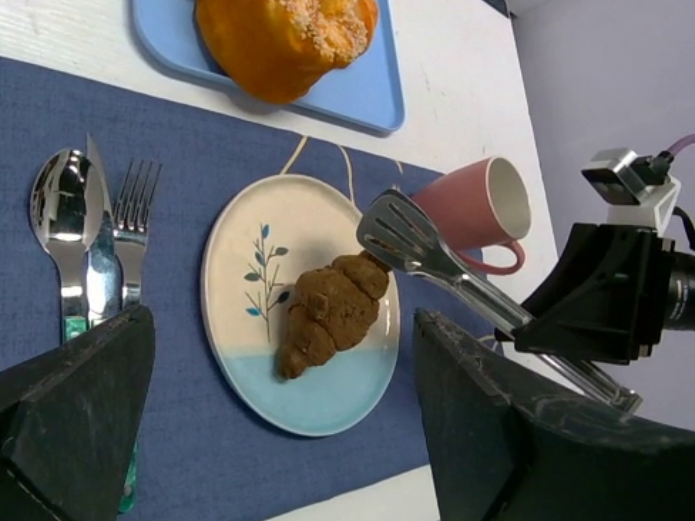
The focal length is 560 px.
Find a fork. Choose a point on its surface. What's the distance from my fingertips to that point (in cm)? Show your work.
Where the fingertips would meet: pixel (280, 320), depth: about 14.9 cm
Fork: pixel (138, 187), depth: about 37.2 cm
Ahead = object depth - fingertip depth = 37.2 - 14.9 = 22.3 cm
Right of the fingertips: about -10.3 cm
Down from the fingertips: about -6.3 cm
Distance = sqrt(ahead^2 + right^2 + down^2) = sqrt(22.3^2 + (-10.3)^2 + (-6.3)^2) = 25.4 cm
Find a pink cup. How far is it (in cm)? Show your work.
Position in the image: (477, 205)
Opposite edges: (454, 171), (523, 260)
Size in pixels = sqrt((523 - 454)^2 + (260 - 171)^2) = 113 px
Physical size: about 11.0 cm
Depth = focal length * physical size / size in pixels = 560 * 11.0 / 113 = 54.5 cm
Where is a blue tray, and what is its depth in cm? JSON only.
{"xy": [361, 94], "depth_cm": 56.4}
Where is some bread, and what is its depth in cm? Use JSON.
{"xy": [285, 16], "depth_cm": 37.9}
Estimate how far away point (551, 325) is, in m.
0.402
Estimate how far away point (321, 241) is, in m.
0.474
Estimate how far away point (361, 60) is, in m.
0.577
